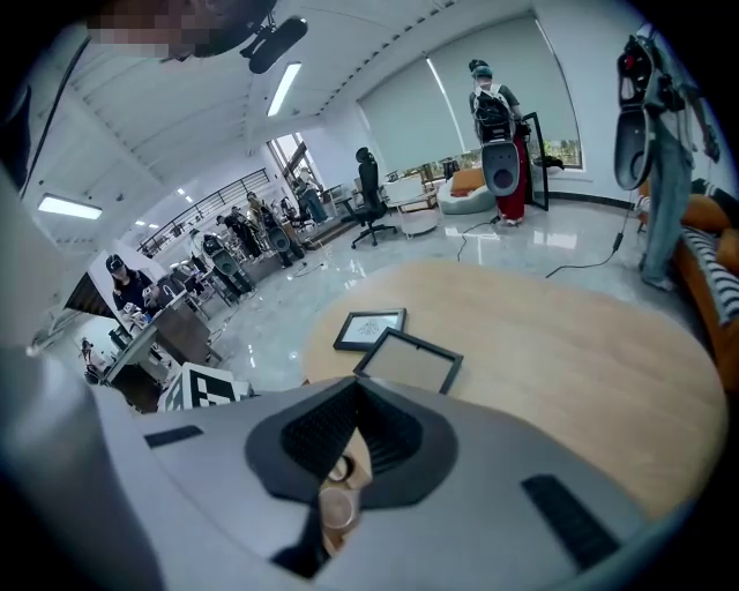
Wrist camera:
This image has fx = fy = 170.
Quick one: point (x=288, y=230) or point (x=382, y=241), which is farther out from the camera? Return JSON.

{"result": "point (x=288, y=230)"}

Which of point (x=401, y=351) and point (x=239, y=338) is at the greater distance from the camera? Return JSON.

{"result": "point (x=239, y=338)"}

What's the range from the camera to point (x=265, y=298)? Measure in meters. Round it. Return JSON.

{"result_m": 2.3}

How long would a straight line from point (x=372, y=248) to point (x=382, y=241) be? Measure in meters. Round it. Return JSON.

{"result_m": 0.2}

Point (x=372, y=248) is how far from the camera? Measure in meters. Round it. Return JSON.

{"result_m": 2.1}

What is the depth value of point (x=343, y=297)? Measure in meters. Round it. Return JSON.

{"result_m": 0.6}

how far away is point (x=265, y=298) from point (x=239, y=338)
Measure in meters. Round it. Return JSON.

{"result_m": 0.8}

